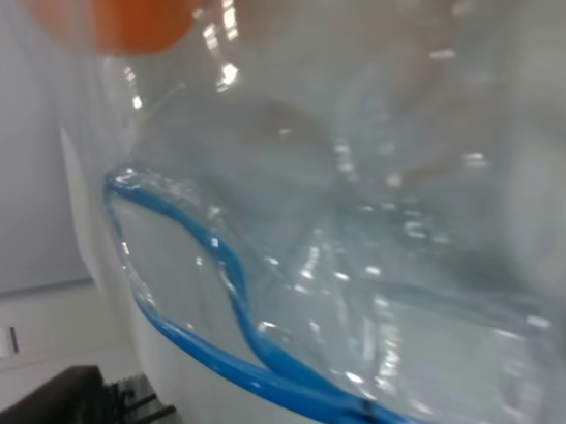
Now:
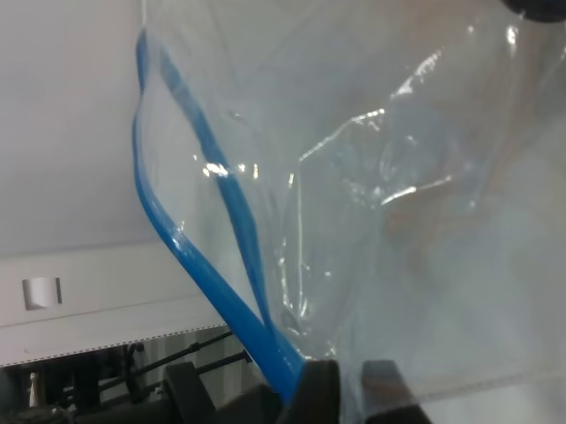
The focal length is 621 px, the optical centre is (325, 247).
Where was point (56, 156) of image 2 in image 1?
out of view
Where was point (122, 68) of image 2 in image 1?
[29, 108]
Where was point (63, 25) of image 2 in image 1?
out of view
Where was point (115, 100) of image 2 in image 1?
[25, 141]
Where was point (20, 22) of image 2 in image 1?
out of view
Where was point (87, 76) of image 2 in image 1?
out of view
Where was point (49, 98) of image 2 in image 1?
out of view
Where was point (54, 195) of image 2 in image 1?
out of view
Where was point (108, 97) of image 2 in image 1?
[17, 139]
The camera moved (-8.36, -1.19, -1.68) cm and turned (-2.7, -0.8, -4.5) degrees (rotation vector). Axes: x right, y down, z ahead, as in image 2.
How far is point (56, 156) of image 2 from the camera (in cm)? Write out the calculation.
Same point in image 1: out of view, so can't triangulate
Depth ~ 83.5 cm
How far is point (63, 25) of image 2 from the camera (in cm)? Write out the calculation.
Same point in image 1: out of view, so can't triangulate
Depth ~ 72.0 cm
